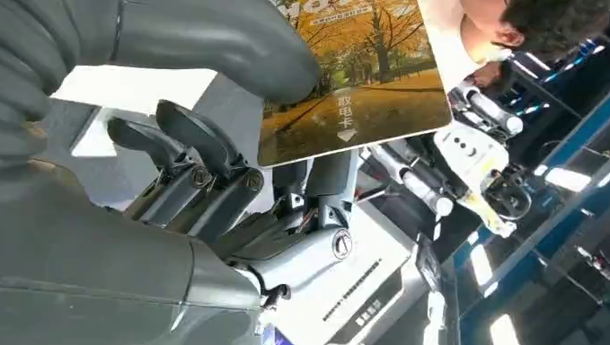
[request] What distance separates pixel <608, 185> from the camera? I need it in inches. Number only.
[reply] 144
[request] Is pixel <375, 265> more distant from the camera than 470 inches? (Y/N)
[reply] N.
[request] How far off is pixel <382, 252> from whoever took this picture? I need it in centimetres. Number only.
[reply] 781
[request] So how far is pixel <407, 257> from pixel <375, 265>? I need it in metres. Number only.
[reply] 0.67
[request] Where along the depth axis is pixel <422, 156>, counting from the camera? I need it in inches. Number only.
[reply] 84
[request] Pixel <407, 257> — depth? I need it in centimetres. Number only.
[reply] 763
